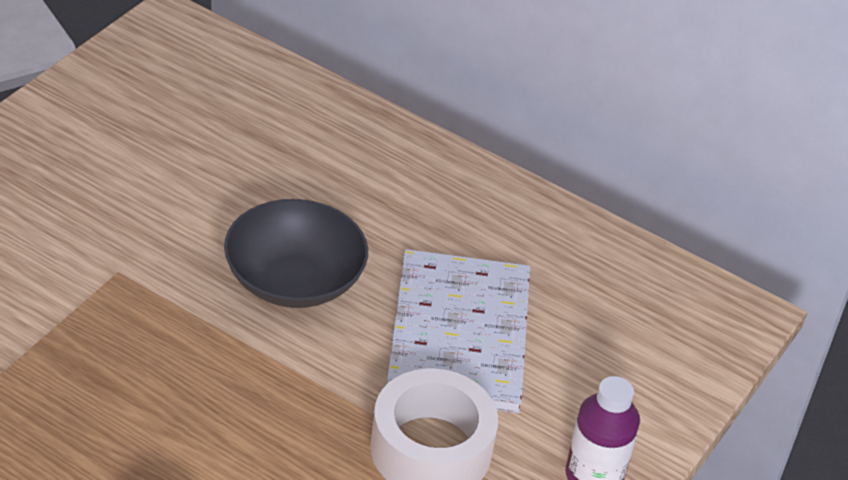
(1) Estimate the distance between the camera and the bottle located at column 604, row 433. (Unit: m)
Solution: 1.59
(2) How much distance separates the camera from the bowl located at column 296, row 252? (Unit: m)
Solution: 1.82
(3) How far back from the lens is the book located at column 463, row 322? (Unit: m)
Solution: 1.77
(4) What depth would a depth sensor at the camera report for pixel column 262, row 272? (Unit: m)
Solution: 1.80
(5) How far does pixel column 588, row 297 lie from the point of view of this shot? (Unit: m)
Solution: 1.83
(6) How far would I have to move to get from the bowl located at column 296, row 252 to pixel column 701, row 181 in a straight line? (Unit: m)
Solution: 0.46
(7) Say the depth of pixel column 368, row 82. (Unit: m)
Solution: 2.18
